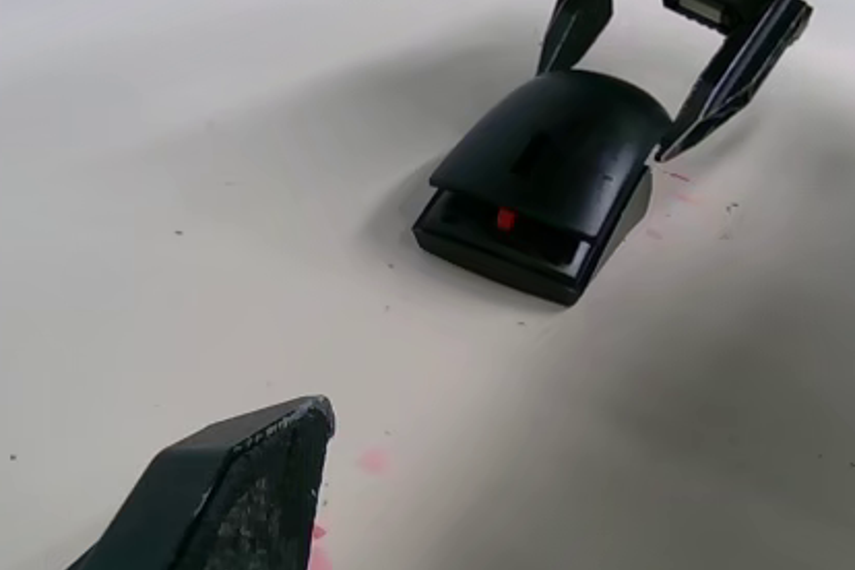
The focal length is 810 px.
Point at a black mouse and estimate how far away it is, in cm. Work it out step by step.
Pixel: (537, 184)
Endpoints: (462, 142), (629, 208)
Size in pixels = √((629 − 462)² + (208 − 142)²) = 180 px
Real size ≈ 6.0 cm
Depth = focal length × real size ÷ size in pixels = 810 × 6.0 ÷ 180 = 27.0 cm
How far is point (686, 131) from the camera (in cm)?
29.5
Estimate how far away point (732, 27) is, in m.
0.33
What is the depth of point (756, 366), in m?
0.25
